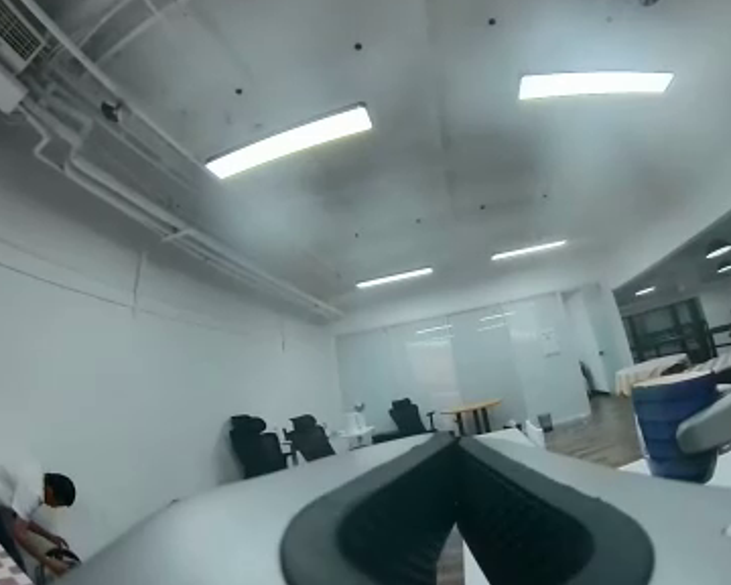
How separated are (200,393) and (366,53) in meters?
3.673

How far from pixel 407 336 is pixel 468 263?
191.4cm

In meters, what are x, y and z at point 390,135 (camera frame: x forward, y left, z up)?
(3.160, -0.215, 1.721)

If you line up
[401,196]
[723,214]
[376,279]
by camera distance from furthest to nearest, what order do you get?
1. [376,279]
2. [401,196]
3. [723,214]

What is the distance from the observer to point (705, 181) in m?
2.029

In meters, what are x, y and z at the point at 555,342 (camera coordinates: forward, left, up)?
(4.956, -3.503, -0.972)

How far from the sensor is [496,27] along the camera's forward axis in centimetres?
188.8

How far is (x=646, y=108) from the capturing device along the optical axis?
230.5 centimetres

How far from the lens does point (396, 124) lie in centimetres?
302.4

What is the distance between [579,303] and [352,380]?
486.9cm

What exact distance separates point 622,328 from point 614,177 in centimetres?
294.7

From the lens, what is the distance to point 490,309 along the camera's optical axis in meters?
5.516

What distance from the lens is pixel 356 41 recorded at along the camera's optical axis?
2113 millimetres

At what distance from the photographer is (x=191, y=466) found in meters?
2.866

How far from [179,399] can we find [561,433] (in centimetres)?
522.8

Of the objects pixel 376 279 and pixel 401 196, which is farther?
pixel 376 279

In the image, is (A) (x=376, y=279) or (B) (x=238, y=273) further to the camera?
(A) (x=376, y=279)

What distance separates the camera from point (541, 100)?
2560mm

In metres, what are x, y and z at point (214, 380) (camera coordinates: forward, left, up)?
(3.516, 1.777, -0.999)

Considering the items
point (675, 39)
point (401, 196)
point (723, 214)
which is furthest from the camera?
point (401, 196)

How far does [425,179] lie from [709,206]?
3662 mm

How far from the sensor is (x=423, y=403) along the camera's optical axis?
215.15 inches

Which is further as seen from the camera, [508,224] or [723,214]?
[508,224]
